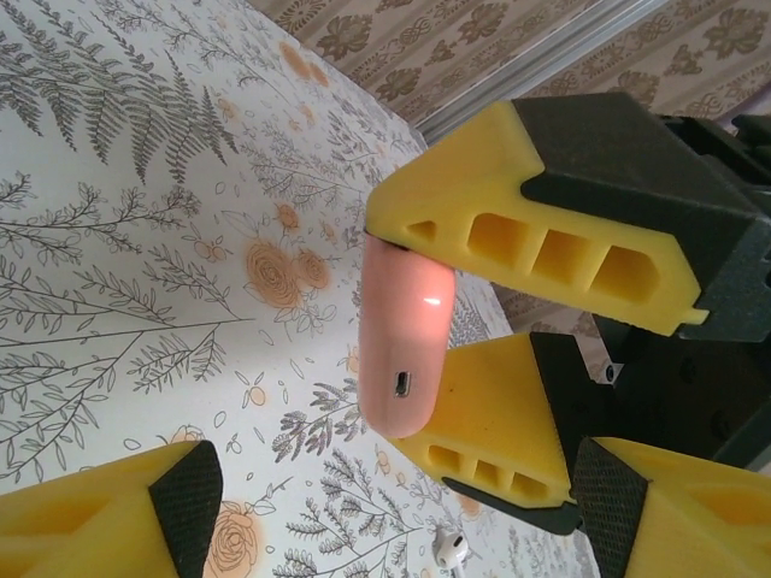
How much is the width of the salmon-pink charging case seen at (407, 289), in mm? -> 20 mm
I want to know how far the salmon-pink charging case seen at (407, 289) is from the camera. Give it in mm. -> 98 mm
